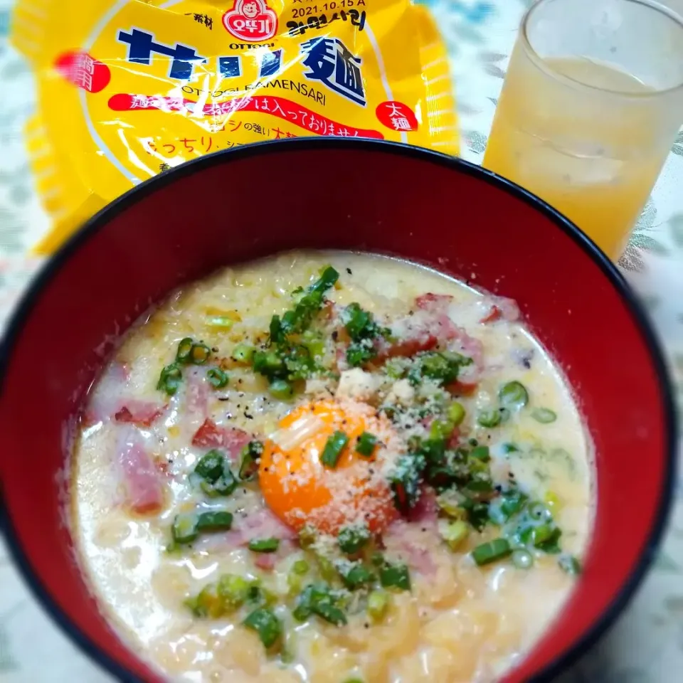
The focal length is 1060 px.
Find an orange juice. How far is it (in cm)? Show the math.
Pixel: (580, 145)
Opposite edges: (512, 62), (637, 216)
Size in the image = √((637 - 512)² + (216 - 62)²) = 198 px
True size ≈ 6.2 cm
Distance from the camera = focal length · true size / size in the image = 1060 · 6.2 / 198 = 33.2 cm
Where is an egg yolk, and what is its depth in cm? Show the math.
Pixel: (321, 482)
Opposite edges: (280, 420), (383, 528)
Size in the image = √((383 - 280)² + (528 - 420)²) = 149 px
True size ≈ 4.1 cm
Distance from the camera = focal length · true size / size in the image = 1060 · 4.1 / 149 = 29.2 cm
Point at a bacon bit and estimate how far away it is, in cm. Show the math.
Pixel: (140, 477)
Opposite edges: (127, 438), (151, 513)
Size in the image = √((151 - 127)² + (513 - 438)²) = 79 px
True size ≈ 2.2 cm
Distance from the camera = focal length · true size / size in the image = 1060 · 2.2 / 79 = 29.5 cm
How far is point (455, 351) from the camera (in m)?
0.331
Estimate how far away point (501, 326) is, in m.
0.345
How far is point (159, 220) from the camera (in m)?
0.321
